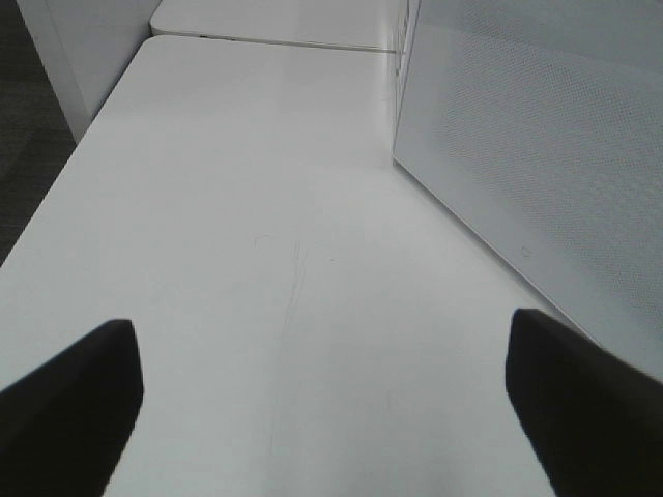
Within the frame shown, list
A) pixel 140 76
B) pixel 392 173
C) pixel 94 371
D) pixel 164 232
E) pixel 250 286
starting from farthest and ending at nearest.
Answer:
pixel 140 76
pixel 392 173
pixel 164 232
pixel 250 286
pixel 94 371

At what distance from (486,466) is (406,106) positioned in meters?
0.31

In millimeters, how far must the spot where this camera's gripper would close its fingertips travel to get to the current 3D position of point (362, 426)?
265

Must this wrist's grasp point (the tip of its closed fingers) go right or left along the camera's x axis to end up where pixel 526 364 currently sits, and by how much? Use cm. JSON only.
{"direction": "right", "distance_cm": 4.3}

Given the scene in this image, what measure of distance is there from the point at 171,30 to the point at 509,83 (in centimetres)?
51.8

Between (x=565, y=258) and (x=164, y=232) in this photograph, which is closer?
(x=565, y=258)

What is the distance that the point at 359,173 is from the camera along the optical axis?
1.771 feet

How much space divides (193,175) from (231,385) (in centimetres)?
23.6

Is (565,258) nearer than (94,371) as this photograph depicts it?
No

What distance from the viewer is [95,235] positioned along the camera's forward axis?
0.47 metres

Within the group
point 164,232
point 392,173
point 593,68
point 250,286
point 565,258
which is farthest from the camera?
point 392,173

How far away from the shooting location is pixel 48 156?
4.958 feet

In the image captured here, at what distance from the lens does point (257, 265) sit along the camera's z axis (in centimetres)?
45.3

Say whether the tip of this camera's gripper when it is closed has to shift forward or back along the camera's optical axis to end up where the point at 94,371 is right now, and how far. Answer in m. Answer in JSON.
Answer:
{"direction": "back", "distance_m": 0.022}

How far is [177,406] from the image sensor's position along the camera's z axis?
14.38 inches

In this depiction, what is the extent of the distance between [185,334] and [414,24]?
0.32 m

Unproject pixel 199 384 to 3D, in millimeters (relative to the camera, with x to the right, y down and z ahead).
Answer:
(-95, 116, 377)

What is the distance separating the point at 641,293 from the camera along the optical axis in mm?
346

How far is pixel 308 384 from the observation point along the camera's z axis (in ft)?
1.25

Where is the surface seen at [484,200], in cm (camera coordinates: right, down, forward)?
(13.5, -2.2, 44.7)

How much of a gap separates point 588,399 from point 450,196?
407 millimetres

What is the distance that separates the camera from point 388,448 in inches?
13.85

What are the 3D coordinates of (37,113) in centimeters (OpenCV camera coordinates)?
(-92.9, -35.9, 164.5)

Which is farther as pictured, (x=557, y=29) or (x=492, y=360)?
(x=492, y=360)

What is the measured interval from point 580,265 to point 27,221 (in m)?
1.37

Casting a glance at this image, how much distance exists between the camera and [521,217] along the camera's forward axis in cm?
41.7

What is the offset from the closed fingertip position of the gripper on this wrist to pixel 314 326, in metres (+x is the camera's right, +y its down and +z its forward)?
(-0.012, 0.050, 0.293)
